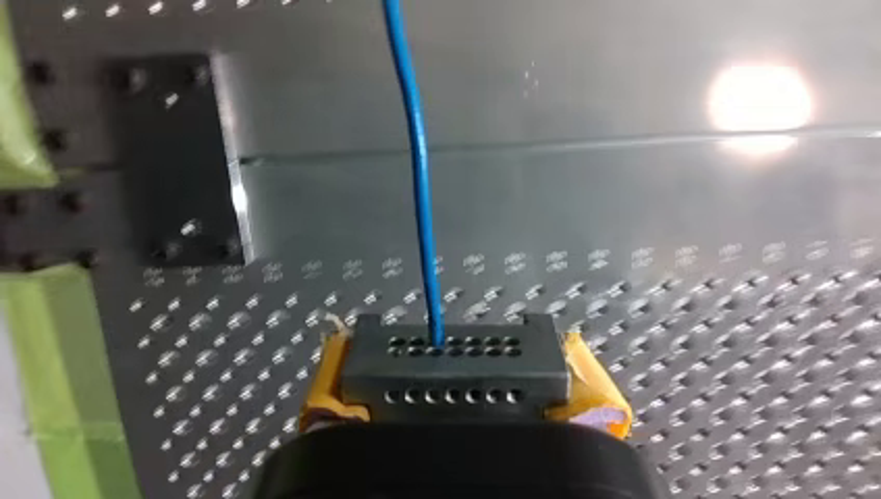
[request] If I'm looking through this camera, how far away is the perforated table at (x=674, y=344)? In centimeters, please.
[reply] roughly 30.9 centimeters
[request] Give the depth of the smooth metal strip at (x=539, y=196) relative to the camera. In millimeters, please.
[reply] roughly 292 millimeters
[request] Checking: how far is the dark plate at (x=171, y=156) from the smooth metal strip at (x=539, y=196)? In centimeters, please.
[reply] roughly 17.3 centimeters
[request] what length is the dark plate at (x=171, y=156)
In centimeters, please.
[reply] roughly 9.6 centimeters
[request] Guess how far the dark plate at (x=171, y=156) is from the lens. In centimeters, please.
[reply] roughly 29.4 centimeters
